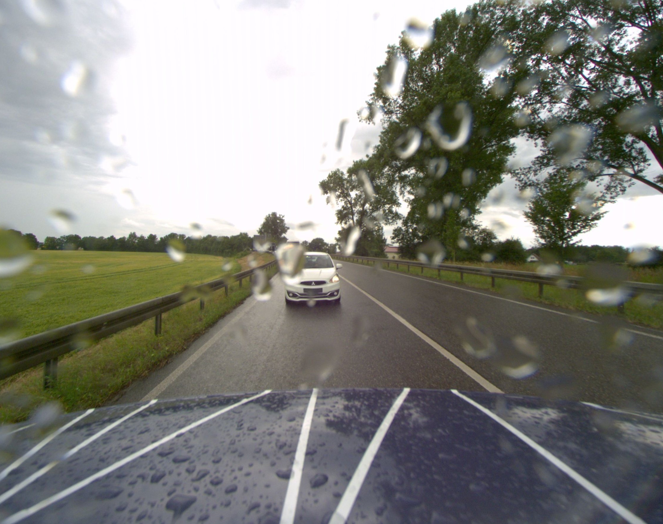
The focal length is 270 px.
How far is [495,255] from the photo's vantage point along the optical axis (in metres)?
45.1

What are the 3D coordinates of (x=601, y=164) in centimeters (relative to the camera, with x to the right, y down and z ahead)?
(2481, -905, 2612)

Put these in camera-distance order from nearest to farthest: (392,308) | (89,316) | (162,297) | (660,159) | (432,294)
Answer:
(392,308) → (432,294) → (89,316) → (162,297) → (660,159)

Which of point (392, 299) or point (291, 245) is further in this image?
point (291, 245)

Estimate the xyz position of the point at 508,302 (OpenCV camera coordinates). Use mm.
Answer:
(5200, 1175, 8308)

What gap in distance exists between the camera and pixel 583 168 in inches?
1121

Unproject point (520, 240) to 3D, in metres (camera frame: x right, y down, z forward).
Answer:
(32.00, -3.69, 47.83)

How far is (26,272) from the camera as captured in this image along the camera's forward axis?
2983 cm

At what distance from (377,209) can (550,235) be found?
4466 cm

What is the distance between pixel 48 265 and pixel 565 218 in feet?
209

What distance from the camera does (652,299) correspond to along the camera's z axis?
556 centimetres

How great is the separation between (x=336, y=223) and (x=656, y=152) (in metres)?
45.3

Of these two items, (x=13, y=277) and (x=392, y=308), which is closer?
(x=392, y=308)

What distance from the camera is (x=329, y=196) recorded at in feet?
183

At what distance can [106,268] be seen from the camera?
38.0 metres

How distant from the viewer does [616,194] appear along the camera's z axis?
26.0 meters

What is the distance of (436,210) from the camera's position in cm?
3571

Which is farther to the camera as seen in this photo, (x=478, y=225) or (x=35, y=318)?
(x=478, y=225)

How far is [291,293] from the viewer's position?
7.27m

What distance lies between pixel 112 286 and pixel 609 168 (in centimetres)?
4285

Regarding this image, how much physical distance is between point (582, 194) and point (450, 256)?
17.1m

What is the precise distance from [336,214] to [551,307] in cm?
5502

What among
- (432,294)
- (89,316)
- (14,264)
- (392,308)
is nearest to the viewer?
(392,308)
